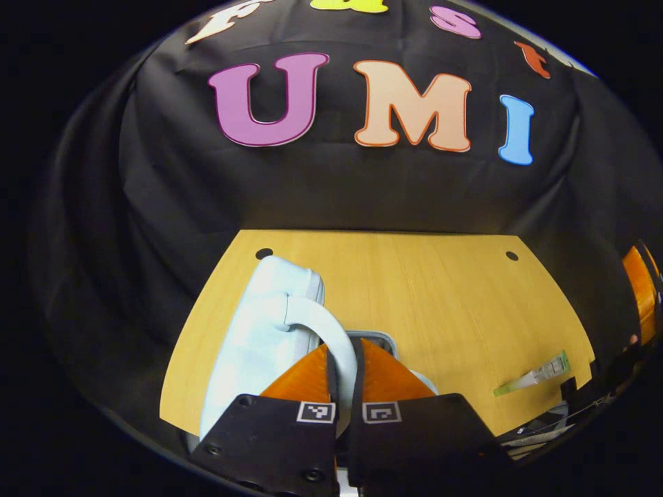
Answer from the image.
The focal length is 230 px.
Prompt: Camera distance of the wooden table located at 433,297? Use m. Digits only.
Response: 0.489

Prompt: Which sits in front relative to the camera, the spot at pixel 175,337 or the spot at pixel 193,135?
Response: spot at pixel 193,135

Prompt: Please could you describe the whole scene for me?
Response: A gripper with orange fingers and black-and-white markers reaches over a light wooden tabletop, where a pale blue item with a curved handle-like part sits on the left. A small clear and green item lies on the right. Behind the table hangs black fabric decorated with colourful letters, including a large U, M and I.

Prompt: Distance of the spot at pixel 438,316 relative to the wooden table located at 433,297? Use m. Digits only.
Response: 0.064

Prompt: What's the camera's distance to the spot at pixel 438,316? Use m. Digits only.
Response: 0.440

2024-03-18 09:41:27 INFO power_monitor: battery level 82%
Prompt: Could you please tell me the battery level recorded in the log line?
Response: 82%

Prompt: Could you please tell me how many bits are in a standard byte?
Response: Eight bits

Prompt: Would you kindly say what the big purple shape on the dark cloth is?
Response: The letter U

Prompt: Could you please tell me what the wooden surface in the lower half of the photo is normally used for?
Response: Placing or working on things

